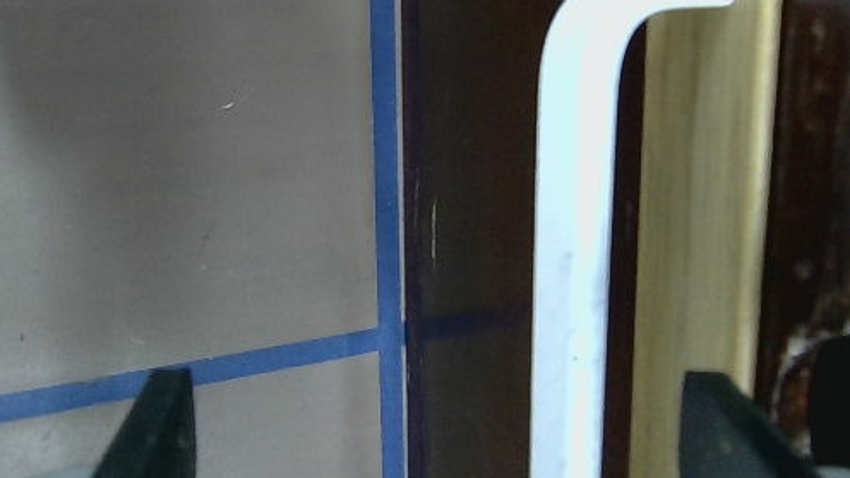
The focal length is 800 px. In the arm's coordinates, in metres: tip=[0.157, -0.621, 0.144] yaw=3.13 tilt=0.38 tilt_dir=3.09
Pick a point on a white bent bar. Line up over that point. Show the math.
White bent bar: pixel (573, 233)
Where the gripper would land: (258, 159)
Offset right in the image ≈ 0.017 m
Offset up in the image ≈ 0.025 m (measured parallel to the ground, though from here the point appears below the landing spot)
Image right, in the arm's axes = (cos(yaw), sin(yaw)) = (cos(3.13), sin(3.13)) = (-1.000, 0.012)
Image up, in the arm's axes = (-sin(yaw), cos(yaw)) = (-0.012, -1.000)
Move = offset right × image right + offset up × image up = 0.017 × (-1.000, 0.012) + 0.025 × (-0.012, -1.000) = (-0.017, -0.025) m
Target = tip + move = (0.157, -0.621) + (-0.017, -0.025) = (0.140, -0.646) m
Distance to move = √((-0.017)² + (-0.025)²) = 0.030 m
Lined up to begin with (within 0.02 m)? 0.030 ≥ 0.02, so no
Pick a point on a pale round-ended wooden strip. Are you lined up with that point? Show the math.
Pale round-ended wooden strip: pixel (710, 149)
Where the gripper would land: (258, 159)
Offset right in the image ≈ 0.045 m
Offset up in the image ≈ 0.037 m
Image right, in the arm's axes = (cos(yaw), sin(yaw)) = (cos(3.13), sin(3.13)) = (-1.000, 0.012)
Image up, in the arm's axes = (-sin(yaw), cos(yaw)) = (-0.012, -1.000)
Move = offset right × image right + offset up × image up = 0.045 × (-1.000, 0.012) + 0.037 × (-0.012, -1.000) = (-0.045, -0.036) m
Target = tip + move = (0.157, -0.621) + (-0.045, -0.036) = (0.112, -0.657) m
Distance to move = √((-0.045)² + (-0.036)²) = 0.058 m
Lined up (within 0.02 m)? 0.058 ≥ 0.02, so no
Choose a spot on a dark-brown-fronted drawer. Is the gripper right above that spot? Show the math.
Dark-brown-fronted drawer: pixel (487, 64)
Where the gripper would land: (258, 159)
Offset right in the image ≈ 0.056 m
Offset up in the image ≈ 0.039 m
Image right, in the arm's axes = (cos(yaw), sin(yaw)) = (cos(3.13), sin(3.13)) = (-1.000, 0.012)
Image up, in the arm's axes = (-sin(yaw), cos(yaw)) = (-0.012, -1.000)
Move = offset right × image right + offset up × image up = 0.056 × (-1.000, 0.012) + 0.039 × (-0.012, -1.000) = (-0.056, -0.038) m
Target = tip + move = (0.157, -0.621) + (-0.056, -0.038) = (0.101, -0.659) m
Distance to move = √((-0.056)² + (-0.038)²) = 0.068 m
Lined up (within 0.02 m)? 0.068 ≥ 0.02, so no
